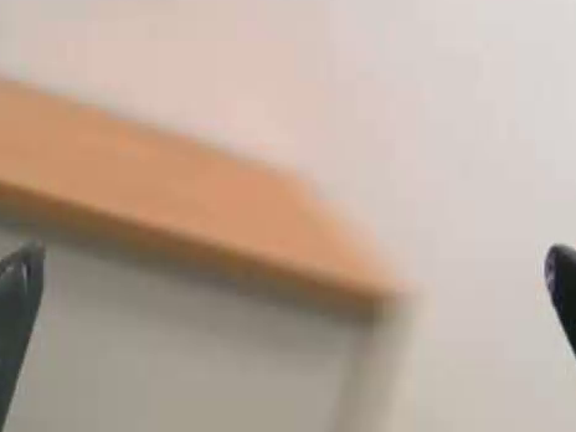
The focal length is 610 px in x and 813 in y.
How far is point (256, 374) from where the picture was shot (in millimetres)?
477

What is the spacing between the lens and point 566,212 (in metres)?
0.935

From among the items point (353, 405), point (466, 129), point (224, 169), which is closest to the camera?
point (353, 405)

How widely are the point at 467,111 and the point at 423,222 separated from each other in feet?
0.416

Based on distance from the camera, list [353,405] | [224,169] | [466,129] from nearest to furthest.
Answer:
[353,405]
[224,169]
[466,129]

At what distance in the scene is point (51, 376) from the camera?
43.0 centimetres

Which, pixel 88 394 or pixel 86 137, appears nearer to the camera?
pixel 88 394

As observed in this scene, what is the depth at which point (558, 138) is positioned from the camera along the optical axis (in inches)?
35.41

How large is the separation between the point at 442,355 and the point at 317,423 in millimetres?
482

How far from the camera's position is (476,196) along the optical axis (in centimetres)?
88.8

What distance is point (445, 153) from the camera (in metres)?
0.859

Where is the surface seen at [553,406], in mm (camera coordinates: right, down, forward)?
(429, 234, 1023)

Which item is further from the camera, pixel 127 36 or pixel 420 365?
pixel 420 365

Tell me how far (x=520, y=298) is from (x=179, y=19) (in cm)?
59.6

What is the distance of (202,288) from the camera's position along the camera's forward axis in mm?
446

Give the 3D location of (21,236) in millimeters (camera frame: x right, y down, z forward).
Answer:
(-180, 10, 398)

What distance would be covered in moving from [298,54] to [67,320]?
1.440 feet

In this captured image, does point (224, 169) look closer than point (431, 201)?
Yes

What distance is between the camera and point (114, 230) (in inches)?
15.85

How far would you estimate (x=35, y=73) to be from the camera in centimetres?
69.1

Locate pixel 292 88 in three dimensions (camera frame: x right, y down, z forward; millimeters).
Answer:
(3, -120, 779)

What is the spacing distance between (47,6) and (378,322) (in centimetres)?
46.1

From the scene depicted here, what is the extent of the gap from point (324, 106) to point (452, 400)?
1.370 feet
